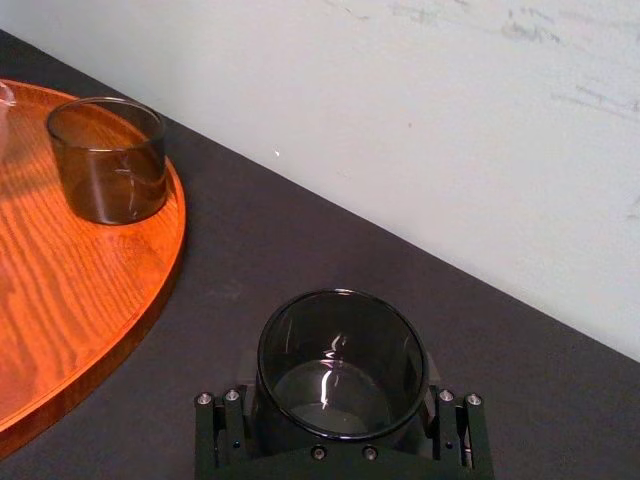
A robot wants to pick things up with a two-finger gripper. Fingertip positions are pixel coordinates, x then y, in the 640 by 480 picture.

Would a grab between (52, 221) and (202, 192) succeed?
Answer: No

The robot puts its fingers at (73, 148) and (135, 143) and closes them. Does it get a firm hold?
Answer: No

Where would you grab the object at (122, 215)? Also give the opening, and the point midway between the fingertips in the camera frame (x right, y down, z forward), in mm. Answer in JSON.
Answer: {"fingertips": [[34, 162], [182, 158]], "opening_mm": 89, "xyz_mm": [-141, -58, 264]}

